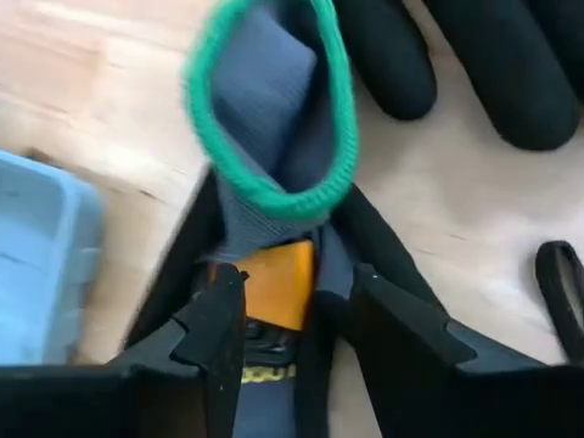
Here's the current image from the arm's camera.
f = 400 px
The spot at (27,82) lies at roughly 17.6 centimetres from the camera.
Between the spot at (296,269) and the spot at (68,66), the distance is 14.0 centimetres.
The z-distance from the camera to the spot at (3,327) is 15.8 centimetres.
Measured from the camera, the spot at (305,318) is 12.3 centimetres away.
